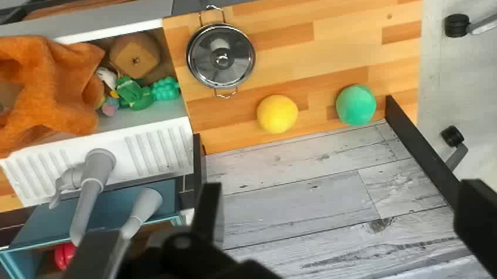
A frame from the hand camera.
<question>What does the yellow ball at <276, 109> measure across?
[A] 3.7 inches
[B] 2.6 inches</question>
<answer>[B] 2.6 inches</answer>
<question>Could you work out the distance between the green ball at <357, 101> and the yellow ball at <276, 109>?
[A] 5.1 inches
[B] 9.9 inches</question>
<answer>[A] 5.1 inches</answer>
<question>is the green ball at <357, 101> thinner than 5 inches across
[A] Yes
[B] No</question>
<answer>[A] Yes</answer>
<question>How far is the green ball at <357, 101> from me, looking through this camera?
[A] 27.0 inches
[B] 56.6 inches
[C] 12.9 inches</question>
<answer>[A] 27.0 inches</answer>
